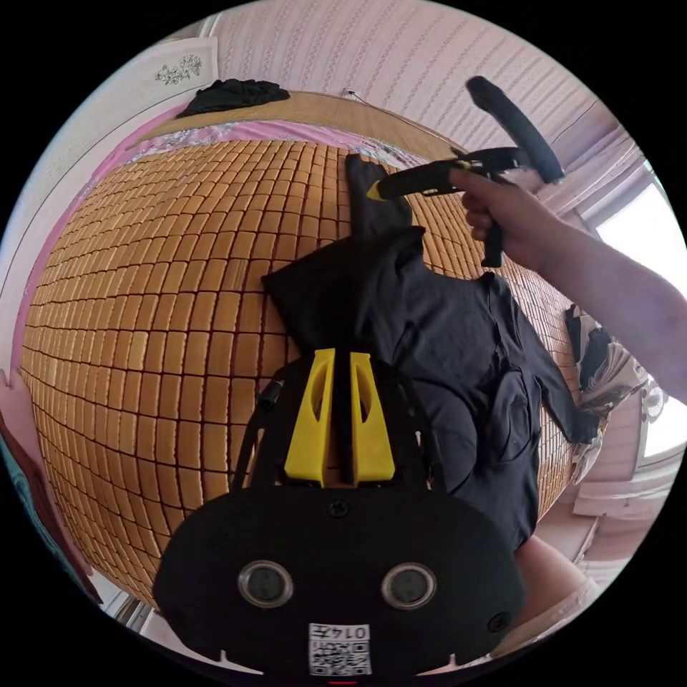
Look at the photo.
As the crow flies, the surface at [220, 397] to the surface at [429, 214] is 0.441 m.
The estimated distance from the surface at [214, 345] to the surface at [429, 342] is 0.226 m.
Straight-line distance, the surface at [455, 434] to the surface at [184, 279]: 0.327 m.
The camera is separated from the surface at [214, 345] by 0.159 m.
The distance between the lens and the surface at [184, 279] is 0.164 m.
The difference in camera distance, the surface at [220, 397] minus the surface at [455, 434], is -0.031 m.
